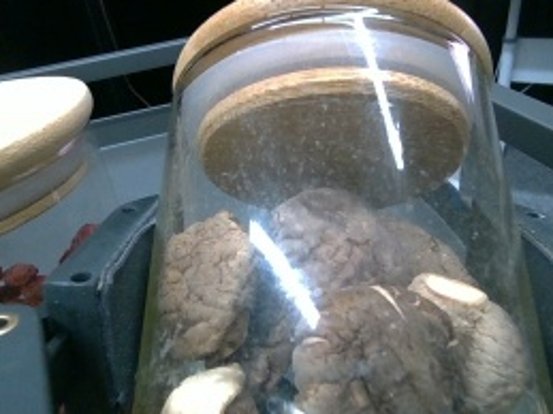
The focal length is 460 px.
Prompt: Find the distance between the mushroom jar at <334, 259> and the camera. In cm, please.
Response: 6.2

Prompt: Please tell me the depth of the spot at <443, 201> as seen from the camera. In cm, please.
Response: 6.8

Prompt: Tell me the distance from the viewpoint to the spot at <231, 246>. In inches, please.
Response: 2.6

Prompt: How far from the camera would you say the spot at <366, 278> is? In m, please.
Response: 0.061

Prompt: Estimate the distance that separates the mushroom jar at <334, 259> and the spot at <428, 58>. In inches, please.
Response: 1.5

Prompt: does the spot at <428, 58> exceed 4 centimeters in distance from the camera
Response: yes

